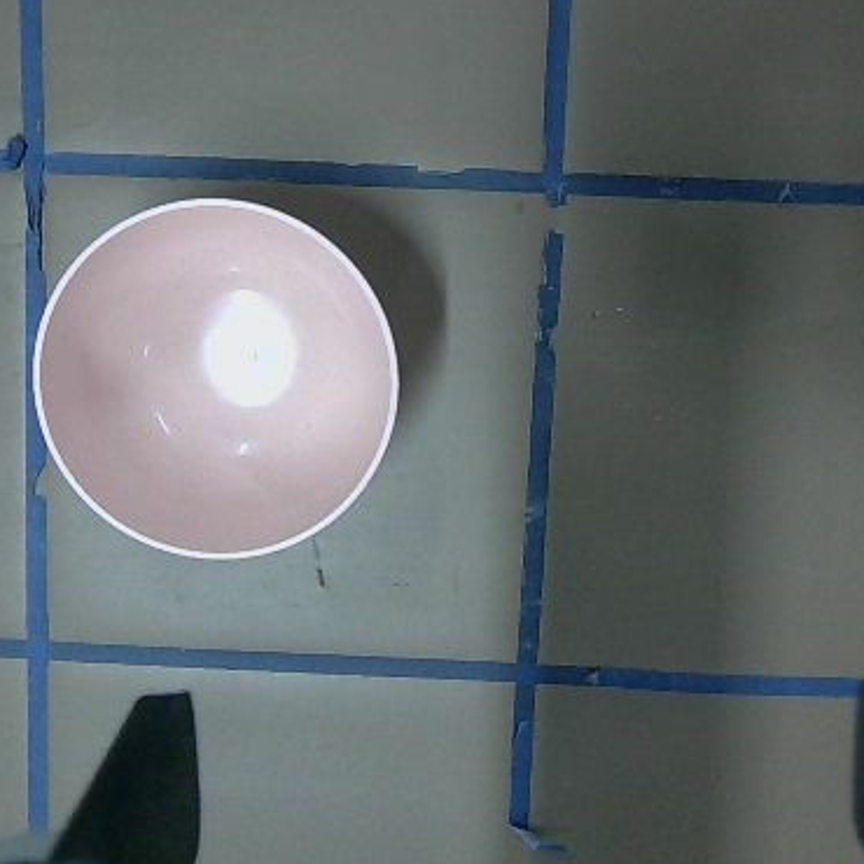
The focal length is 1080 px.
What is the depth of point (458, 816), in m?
0.54
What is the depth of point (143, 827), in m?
0.12
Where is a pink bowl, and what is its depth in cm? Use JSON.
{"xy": [218, 351], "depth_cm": 50.5}
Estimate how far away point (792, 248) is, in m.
0.50
